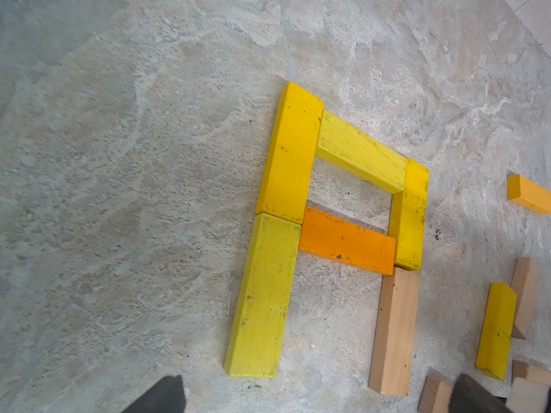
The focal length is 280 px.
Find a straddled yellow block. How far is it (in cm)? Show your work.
Pixel: (259, 320)
Edges: (239, 293), (288, 302)
Size in pixels = √((288 − 239)² + (302 − 293)²) = 50 px
True size ≈ 2.9 cm
Depth = focal length × true size ÷ size in pixels = 280 × 2.9 ÷ 50 = 16.2 cm
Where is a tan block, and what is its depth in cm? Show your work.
Pixel: (524, 285)
Edges: (515, 337), (529, 258)
Size in pixels = √((529 − 515)² + (337 − 258)²) = 80 px
True size ≈ 8.9 cm
Depth = focal length × true size ÷ size in pixels = 280 × 8.9 ÷ 80 = 31.1 cm
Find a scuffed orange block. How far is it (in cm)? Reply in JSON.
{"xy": [524, 193], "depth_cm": 34.4}
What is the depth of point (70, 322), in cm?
12.9
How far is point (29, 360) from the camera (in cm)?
12.0
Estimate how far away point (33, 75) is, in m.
0.132
